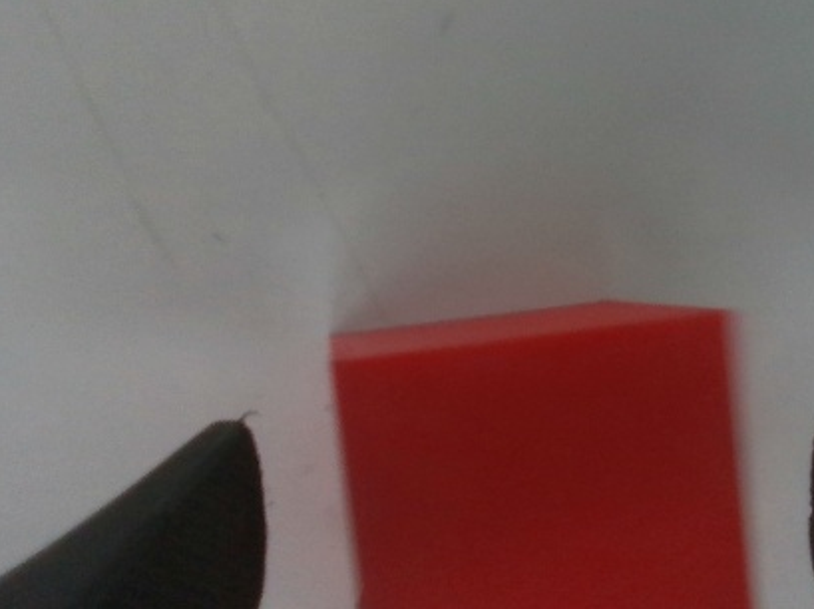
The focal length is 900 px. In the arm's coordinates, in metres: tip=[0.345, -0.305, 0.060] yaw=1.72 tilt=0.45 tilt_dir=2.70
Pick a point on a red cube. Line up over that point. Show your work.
Red cube: at (546, 460)
Where the gripper would land: (534, 486)
Error right in the picture ≈ 0.000 m
Error up in the picture ≈ 0.003 m
Picture right, in the arm's axes = (cos(yaw), sin(yaw)) = (cos(1.72), sin(1.72)) = (-0.149, 0.989)
Picture up, in the arm's axes = (-sin(yaw), cos(yaw)) = (-0.989, -0.149)
Move = error right * picture right + error up * picture up = 0.000 * (-0.149, 0.989) + 0.003 * (-0.989, -0.149) = (-0.003, 0.000) m
New position = tip + move = (0.345, -0.305) + (-0.003, 0.000) = (0.342, -0.305) m
Distance to move = sqrt((-0.003)^2 + 0.000^2) = 0.003 m
Lined up before the move (within 0.02 m)? 0.003 < 0.02, so yes
